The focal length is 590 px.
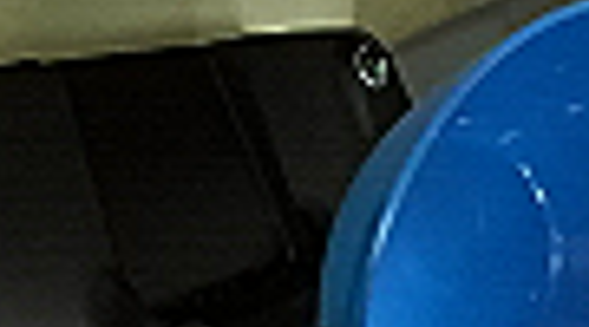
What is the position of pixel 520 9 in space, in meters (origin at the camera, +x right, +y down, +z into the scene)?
(0.301, -0.209, 0.814)

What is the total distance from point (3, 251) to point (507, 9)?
701 mm

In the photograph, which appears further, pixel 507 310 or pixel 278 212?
pixel 278 212

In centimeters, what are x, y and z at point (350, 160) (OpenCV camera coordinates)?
(5.9, -0.5, 65.7)

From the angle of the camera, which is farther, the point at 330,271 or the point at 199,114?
the point at 199,114

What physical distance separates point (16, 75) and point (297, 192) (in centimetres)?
28.8

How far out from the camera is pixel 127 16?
84.9 cm

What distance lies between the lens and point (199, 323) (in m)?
0.443

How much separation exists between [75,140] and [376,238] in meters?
0.393

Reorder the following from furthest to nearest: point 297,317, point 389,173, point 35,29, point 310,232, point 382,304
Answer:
point 35,29 → point 310,232 → point 297,317 → point 382,304 → point 389,173

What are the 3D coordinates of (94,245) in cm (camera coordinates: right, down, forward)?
(-15.9, 6.5, 46.6)

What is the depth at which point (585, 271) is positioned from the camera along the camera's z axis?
0.697 ft

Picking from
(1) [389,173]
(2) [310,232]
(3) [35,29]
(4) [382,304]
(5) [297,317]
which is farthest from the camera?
(3) [35,29]

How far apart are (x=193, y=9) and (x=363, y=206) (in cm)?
83.1

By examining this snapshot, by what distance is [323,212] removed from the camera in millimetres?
616

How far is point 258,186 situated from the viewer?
23.91 inches

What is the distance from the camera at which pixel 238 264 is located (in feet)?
1.844

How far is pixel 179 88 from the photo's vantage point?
603mm

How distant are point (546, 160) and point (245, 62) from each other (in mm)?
443

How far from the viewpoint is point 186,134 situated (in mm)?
587

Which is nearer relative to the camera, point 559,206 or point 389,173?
point 389,173

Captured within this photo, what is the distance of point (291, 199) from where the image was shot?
600 mm

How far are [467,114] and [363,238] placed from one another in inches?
2.54
